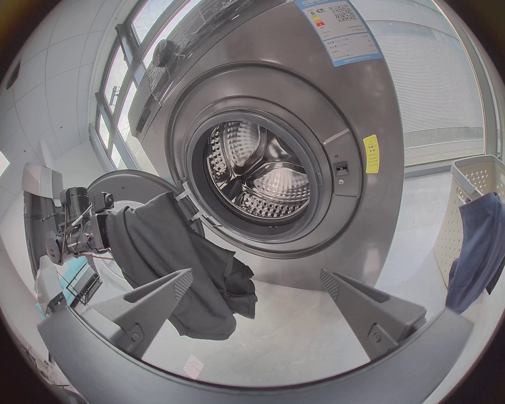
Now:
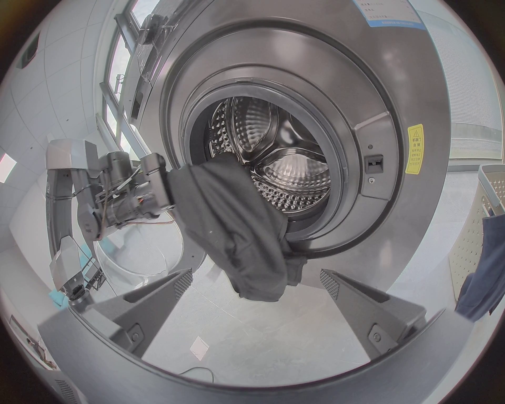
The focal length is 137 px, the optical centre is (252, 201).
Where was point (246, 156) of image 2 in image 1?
[238, 170]
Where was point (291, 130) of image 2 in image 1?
[277, 146]
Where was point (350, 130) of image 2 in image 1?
[320, 144]
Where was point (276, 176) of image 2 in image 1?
[265, 188]
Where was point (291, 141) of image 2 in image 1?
[277, 156]
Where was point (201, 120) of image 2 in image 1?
[203, 138]
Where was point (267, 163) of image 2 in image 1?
[257, 176]
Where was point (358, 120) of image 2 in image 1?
[326, 136]
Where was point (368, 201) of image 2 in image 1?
[341, 199]
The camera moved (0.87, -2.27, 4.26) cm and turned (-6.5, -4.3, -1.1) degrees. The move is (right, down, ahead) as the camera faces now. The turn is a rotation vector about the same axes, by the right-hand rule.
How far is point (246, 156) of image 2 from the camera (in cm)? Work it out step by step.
Same point in image 1: (238, 170)
Lens distortion: small
With the camera's turn undone = (238, 170) rotated by (6.5, 4.3, 1.1) degrees = (249, 153)
Disparity in x = 249 - 246 = 3 px, too small to triangulate
Depth ≈ 57.8 cm
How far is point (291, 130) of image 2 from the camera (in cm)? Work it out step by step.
Same point in image 1: (277, 146)
Lens distortion: too large to triangulate
Depth ≈ 39.9 cm
